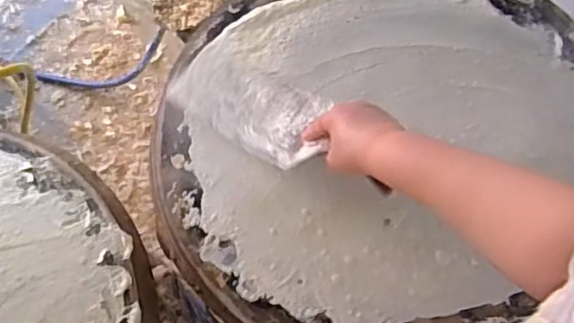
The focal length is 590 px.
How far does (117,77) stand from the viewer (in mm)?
1643

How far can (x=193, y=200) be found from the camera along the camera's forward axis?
71.4 cm

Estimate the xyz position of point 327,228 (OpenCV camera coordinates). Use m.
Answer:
(0.046, 0.077, 0.684)

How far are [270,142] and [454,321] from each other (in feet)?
0.94

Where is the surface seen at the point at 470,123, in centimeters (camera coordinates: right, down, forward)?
(22.0, -4.6, 71.5)

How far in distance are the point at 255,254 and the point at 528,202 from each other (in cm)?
33.0

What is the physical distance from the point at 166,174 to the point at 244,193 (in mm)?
106

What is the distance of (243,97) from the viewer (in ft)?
2.44

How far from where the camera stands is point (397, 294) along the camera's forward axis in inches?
25.60

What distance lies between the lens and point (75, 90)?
64.76 inches

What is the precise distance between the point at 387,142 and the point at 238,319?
271 mm

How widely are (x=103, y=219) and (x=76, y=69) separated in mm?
1070

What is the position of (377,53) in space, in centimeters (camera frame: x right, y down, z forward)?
(11.8, -14.1, 77.4)

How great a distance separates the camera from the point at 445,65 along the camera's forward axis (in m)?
0.76

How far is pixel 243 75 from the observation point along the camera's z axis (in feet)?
2.51

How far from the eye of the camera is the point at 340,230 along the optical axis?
2.240 ft

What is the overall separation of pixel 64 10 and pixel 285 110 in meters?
1.28

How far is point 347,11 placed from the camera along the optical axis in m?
0.81
